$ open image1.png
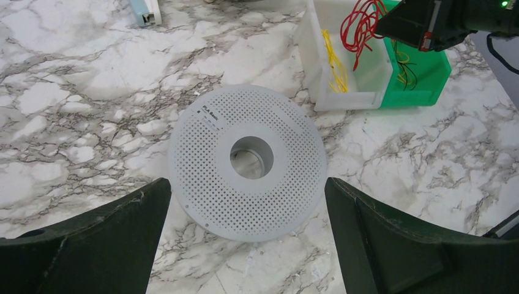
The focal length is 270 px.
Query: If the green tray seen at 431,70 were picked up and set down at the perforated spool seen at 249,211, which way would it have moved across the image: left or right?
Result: Left
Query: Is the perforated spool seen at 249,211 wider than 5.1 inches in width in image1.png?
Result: Yes
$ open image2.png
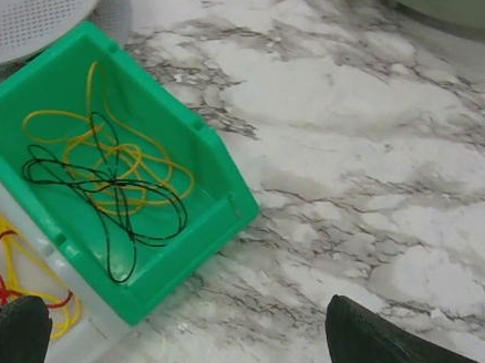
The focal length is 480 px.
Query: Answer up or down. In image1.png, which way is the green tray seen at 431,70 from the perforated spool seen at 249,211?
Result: Up
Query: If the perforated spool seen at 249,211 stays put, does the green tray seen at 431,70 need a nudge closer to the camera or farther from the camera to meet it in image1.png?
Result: Closer
